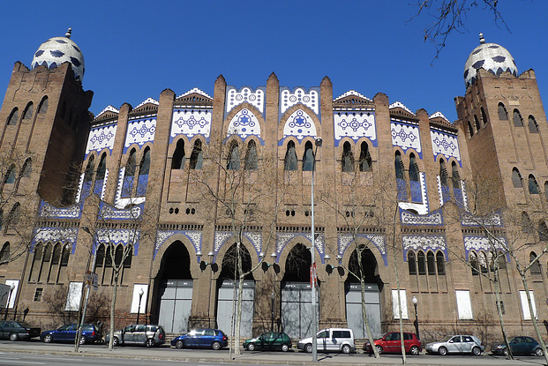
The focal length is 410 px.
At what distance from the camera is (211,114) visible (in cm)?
2986

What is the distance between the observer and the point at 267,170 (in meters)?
26.7

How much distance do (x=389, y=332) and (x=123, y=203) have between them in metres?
19.3

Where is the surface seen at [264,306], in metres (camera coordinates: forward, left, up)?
(24.45, 0.58, -7.44)

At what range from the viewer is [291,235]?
26101 mm

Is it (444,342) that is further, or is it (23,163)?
(23,163)

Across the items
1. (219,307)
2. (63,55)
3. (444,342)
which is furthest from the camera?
(63,55)

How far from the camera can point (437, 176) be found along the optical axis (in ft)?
97.2

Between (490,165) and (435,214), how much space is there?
6687 mm

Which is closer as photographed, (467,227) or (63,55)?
(467,227)

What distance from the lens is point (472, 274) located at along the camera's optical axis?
25868 millimetres

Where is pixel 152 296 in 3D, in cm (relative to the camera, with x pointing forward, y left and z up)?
(2474, 741, -693)

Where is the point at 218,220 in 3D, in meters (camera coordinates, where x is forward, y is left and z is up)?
(26.27, 3.60, -2.40)

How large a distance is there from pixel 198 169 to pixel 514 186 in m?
22.2

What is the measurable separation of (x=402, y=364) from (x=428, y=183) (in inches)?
642

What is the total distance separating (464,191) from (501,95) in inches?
324

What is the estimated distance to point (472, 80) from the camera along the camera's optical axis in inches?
1333

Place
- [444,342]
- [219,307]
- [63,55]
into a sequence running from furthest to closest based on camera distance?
[63,55]
[219,307]
[444,342]

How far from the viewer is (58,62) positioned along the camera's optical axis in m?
32.5

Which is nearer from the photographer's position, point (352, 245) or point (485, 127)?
point (352, 245)

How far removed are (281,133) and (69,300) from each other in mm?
17337

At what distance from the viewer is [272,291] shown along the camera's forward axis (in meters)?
24.6

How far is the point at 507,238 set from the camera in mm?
25931
